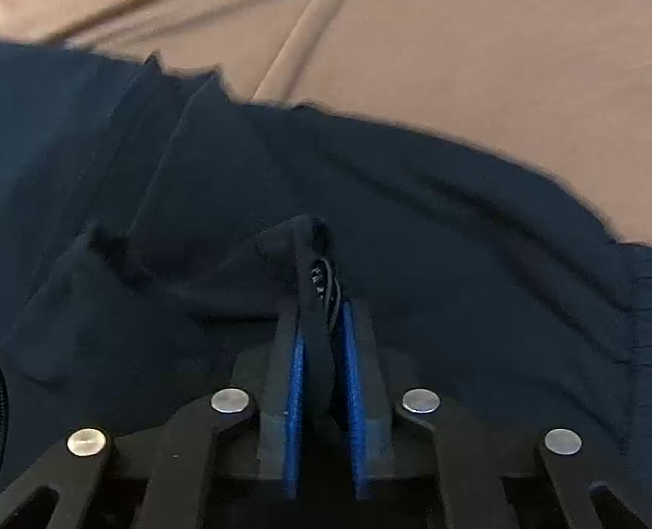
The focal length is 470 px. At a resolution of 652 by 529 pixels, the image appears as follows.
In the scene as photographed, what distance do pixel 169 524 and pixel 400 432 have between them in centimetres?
4.2

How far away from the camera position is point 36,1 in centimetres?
24.7

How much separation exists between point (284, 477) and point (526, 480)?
0.04 m

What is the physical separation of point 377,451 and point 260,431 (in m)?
0.02

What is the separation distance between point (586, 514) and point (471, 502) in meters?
0.02

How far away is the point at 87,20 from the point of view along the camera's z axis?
23.3cm

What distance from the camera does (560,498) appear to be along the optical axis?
60mm

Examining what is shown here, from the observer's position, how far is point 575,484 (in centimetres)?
6.1

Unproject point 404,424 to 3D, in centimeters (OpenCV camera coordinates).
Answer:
(1.4, 2.8, 8.0)

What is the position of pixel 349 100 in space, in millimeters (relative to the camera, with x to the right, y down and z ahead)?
(11, -74, 208)

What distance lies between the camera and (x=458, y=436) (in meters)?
0.07

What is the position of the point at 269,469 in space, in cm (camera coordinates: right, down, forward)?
(-0.9, 3.3, 7.2)

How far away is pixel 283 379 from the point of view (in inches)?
3.57

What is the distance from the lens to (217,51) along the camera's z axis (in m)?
0.22

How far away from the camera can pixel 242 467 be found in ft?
0.24

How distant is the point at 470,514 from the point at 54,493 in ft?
0.20

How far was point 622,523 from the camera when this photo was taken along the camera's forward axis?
0.06 metres
